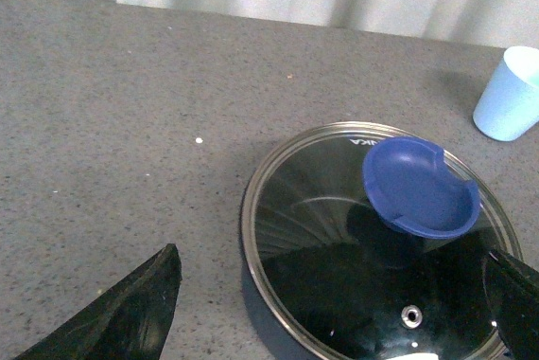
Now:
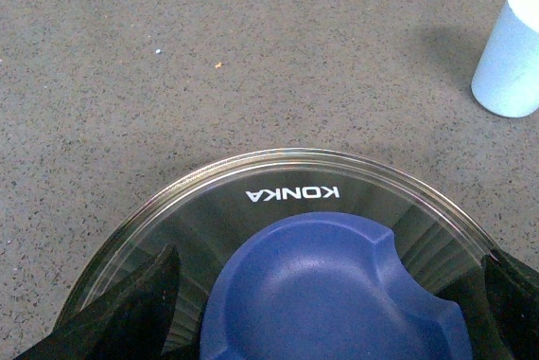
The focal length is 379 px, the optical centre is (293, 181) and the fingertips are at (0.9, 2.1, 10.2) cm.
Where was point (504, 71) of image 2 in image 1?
[497, 107]
